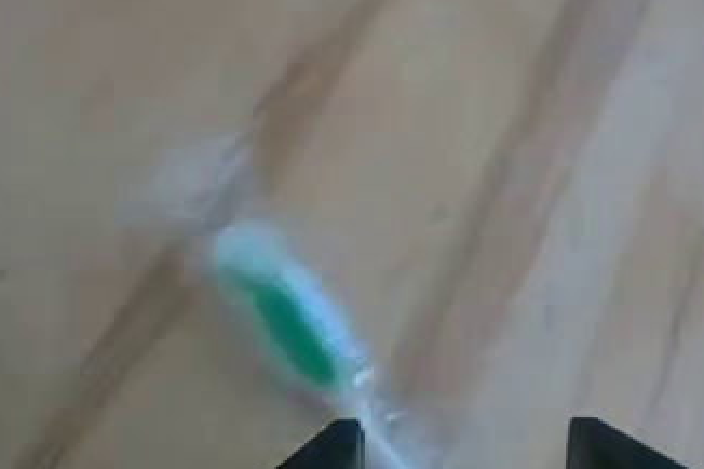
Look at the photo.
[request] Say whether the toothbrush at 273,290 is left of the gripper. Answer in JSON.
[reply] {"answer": true}
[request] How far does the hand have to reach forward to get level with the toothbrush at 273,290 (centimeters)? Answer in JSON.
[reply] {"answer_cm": 2.3}
